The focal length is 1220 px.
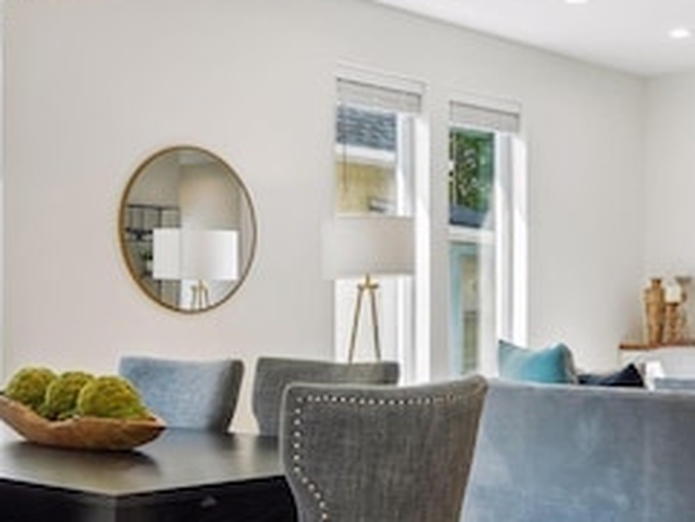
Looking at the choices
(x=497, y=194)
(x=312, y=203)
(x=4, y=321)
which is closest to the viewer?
(x=4, y=321)

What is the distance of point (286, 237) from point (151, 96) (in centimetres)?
95

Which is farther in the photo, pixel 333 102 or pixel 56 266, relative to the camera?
pixel 333 102

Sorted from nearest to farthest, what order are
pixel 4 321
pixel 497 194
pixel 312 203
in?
pixel 4 321, pixel 312 203, pixel 497 194

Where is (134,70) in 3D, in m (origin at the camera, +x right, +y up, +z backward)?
(-0.88, 0.79, -5.25)

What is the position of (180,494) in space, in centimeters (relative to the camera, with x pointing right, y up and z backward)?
(-30, -43, -223)

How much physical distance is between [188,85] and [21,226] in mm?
1038

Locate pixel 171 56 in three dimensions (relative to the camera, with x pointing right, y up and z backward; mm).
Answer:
(-748, 872, -5391)

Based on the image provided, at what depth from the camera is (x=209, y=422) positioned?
3.57 metres

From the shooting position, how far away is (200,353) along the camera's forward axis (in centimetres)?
547

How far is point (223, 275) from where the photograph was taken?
18.0 feet

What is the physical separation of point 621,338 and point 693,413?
12.6 feet

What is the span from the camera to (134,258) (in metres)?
5.21

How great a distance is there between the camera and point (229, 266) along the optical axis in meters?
5.52

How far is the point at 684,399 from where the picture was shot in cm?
404

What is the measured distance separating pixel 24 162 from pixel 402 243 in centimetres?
158

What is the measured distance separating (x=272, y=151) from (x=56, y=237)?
4.02ft

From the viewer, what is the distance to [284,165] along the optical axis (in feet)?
19.1

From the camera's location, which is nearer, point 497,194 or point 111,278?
point 111,278

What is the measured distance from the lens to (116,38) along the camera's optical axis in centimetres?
520

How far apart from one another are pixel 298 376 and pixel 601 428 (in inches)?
53.4

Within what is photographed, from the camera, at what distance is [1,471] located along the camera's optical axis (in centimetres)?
248

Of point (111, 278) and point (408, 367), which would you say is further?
point (408, 367)
